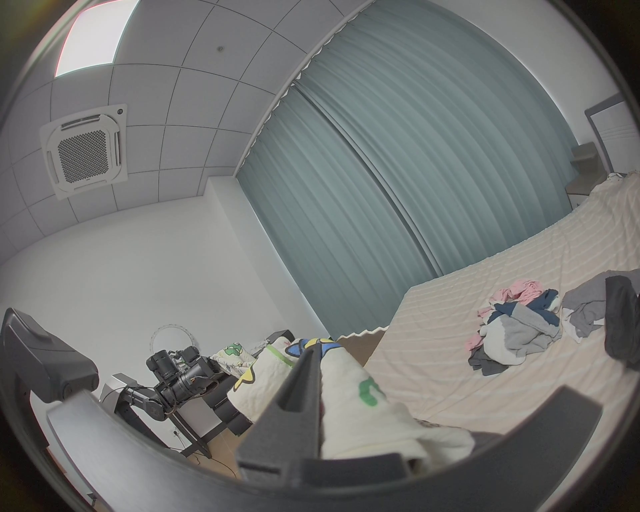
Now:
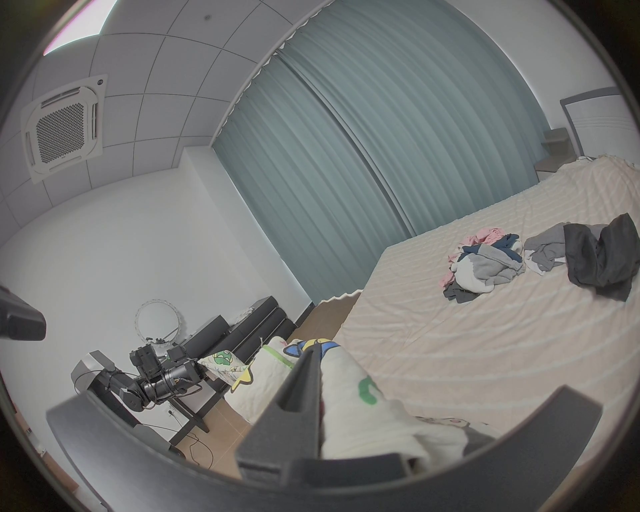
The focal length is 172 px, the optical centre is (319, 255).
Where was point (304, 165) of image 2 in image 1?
[324, 199]
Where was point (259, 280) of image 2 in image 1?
[277, 313]
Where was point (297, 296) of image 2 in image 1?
[315, 330]
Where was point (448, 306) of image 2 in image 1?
[472, 378]
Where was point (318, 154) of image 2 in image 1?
[338, 187]
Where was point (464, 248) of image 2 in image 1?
[496, 306]
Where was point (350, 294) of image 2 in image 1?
[371, 331]
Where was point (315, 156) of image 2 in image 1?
[335, 189]
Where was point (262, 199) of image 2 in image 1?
[282, 231]
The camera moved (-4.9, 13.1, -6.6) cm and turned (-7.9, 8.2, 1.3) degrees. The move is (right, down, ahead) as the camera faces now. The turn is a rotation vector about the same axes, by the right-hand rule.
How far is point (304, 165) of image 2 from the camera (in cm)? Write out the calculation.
Match in image 1: (324, 199)
Lens distortion: too large to triangulate
Depth by eye ≈ 167.2 cm
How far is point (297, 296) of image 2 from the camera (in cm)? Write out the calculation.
Match in image 1: (315, 330)
Lens distortion: small
Corrected for the turn = (315, 330) rotated by (7.9, -8.2, -1.3) degrees = (292, 304)
Parallax in y = 304 − 296 = 8 px, too small to triangulate
Depth by eye ≈ 234.5 cm
